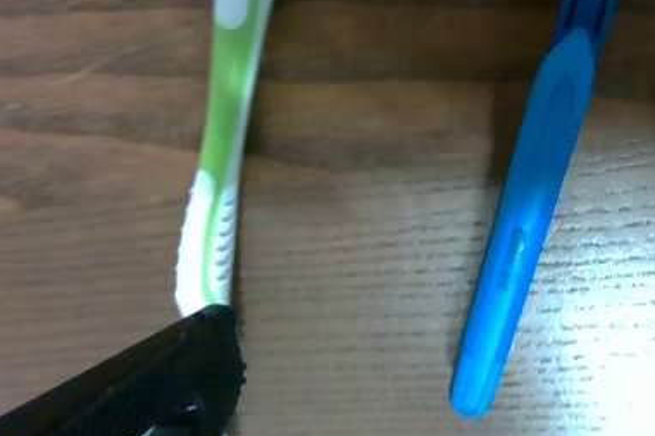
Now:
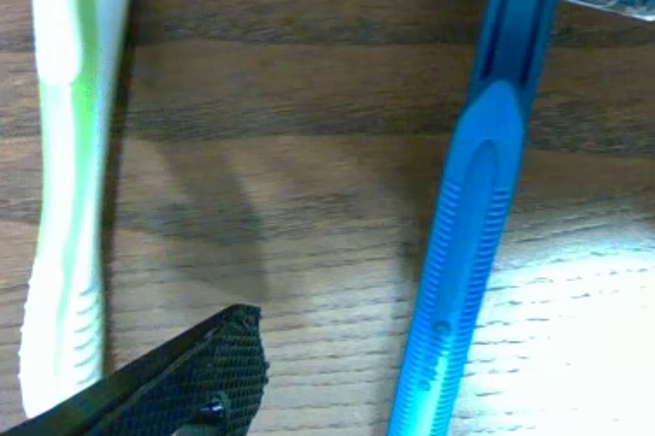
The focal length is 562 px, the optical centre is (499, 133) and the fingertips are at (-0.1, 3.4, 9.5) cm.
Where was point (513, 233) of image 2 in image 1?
[575, 168]
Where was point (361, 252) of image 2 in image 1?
[447, 181]
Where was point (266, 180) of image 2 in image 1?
[375, 118]
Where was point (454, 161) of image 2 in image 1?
[537, 92]
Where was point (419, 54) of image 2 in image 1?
[505, 14]
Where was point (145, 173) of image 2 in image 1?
[280, 110]
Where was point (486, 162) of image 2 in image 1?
[564, 94]
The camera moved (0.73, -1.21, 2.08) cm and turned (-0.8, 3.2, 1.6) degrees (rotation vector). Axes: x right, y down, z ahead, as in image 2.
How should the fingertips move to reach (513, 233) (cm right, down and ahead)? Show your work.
Match in image 1: (575, 168)
Lens distortion: small
Corrected for the turn = (575, 168) rotated by (0.8, -3.2, -1.6) degrees = (544, 158)
Parallax in y = 158 − 233 = -75 px
Pixels from centre = 158 − 133 = 25 px
Depth = (focal length × move down − pixels from centre × move ahead) / parallax = (562 × (-1.21) − 25 × 2.08) / (-75) = (-680.02 − 52) / (-75) = -732.02 / (-75) = 9.8 cm
Right of the camera = (x − centre x) × depth / focal length = (513 − 499) × 9.8 / 562 = 0.2 cm
Down from the camera = (y − centre y) × depth / focal length = (233 − 133) × 9.8 / 562 = 1.7 cm
From the fingertips = (right, down, depth) − fingertips = (0.2, 1.7, 9.8) − (-0.1, 3.4, 9.5) = (0.3, -1.7, 0.3) cm
Would the fingertips close on that exact spot? maybe
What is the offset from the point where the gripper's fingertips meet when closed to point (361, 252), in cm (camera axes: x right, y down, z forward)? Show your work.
Match in image 1: (447, 181)
Lens distortion: small
Corrected for the turn = (447, 181) rotated by (0.8, -3.2, -1.6) degrees = (416, 175)
Parallax in y = 175 − 252 = -77 px
Pixels from centre = 175 − 133 = 42 px
Depth = (focal length × move down − pixels from centre × move ahead) / parallax = (562 × (-1.21) − 42 × 2.08) / (-77) = (-680.02 − 87.36) / (-77) = -767.38 / (-77) = 10.0 cm
Right of the camera = (x − centre x) × depth / focal length = (361 − 499) × 10.0 / 562 = -2.5 cm
Down from the camera = (y − centre y) × depth / focal length = (252 − 133) × 10.0 / 562 = 2.1 cm
From the fingertips = (right, down, depth) − fingertips = (-2.5, 2.1, 10.0) − (-0.1, 3.4, 9.5) = (-2.4, -1.3, 0.5) cm
Would the fingertips close on that exact spot? maybe
